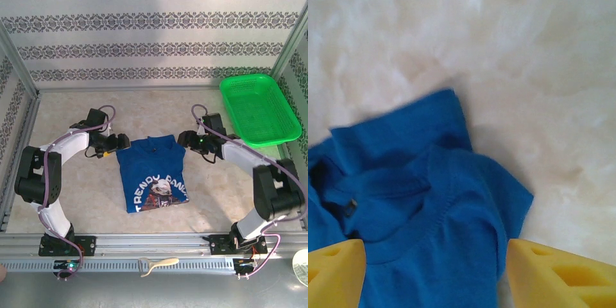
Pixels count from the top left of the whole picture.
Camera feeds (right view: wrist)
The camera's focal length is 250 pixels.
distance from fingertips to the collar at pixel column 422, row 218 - 0.075 m.
